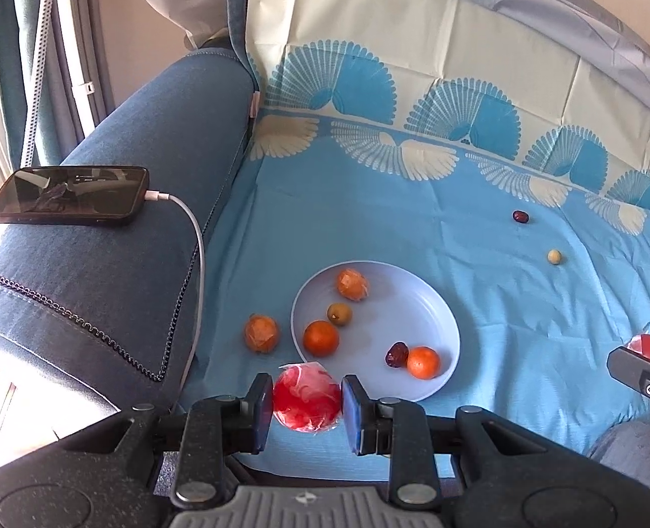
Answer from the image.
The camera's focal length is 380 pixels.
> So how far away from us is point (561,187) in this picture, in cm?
About 75.6 cm
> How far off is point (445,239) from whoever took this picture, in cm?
About 57.5 cm
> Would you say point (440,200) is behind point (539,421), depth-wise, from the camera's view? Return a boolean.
True
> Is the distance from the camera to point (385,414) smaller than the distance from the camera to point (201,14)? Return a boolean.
True
